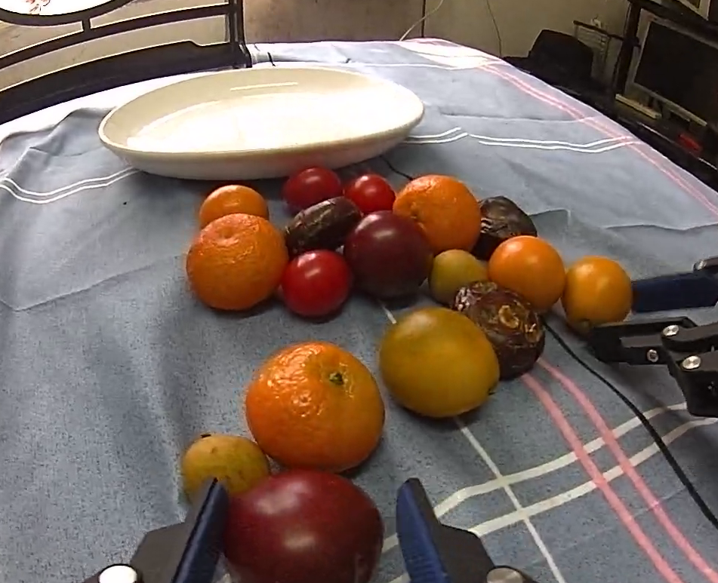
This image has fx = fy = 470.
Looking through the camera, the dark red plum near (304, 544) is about 8.8 centimetres away.
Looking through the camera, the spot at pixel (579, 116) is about 51.1 centimetres away.
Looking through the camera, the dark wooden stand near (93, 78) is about 43.0 centimetres away.
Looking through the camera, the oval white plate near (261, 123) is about 37.5 centimetres away.
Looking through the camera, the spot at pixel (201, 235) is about 19.2 centimetres away.
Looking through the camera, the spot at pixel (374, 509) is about 10.4 centimetres away.
